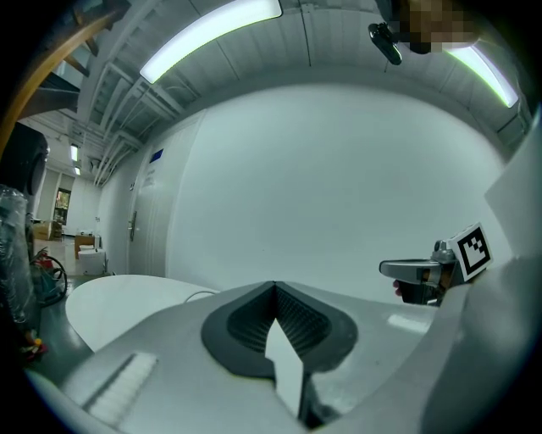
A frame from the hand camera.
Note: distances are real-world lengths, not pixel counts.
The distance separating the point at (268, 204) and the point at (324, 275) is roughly 38.8 centimetres.
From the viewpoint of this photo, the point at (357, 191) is 47.8 centimetres away.
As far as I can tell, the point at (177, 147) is 89.5 centimetres from the camera.
